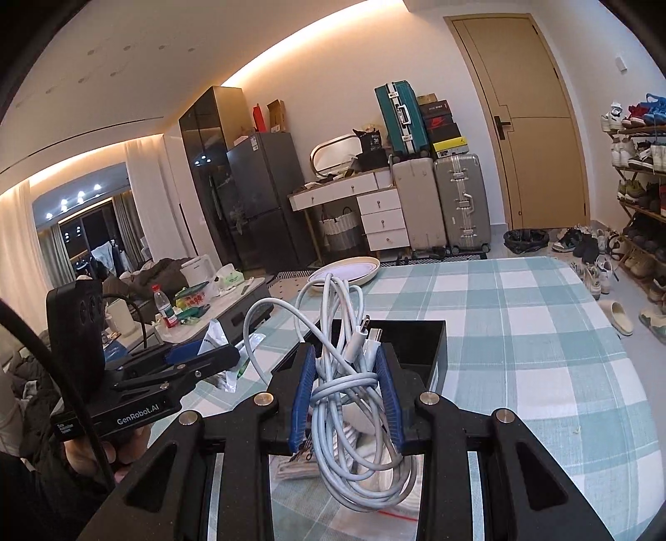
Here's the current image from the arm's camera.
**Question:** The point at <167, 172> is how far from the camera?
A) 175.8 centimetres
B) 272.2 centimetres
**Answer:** B)

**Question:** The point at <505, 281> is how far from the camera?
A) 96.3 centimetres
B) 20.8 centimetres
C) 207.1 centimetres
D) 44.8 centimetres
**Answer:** D)

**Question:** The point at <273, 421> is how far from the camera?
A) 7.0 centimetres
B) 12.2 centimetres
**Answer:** A)

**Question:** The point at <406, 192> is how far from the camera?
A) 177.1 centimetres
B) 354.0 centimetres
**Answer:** A)

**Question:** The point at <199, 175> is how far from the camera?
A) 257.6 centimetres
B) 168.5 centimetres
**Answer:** A)

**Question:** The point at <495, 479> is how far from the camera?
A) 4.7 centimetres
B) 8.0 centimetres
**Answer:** A)

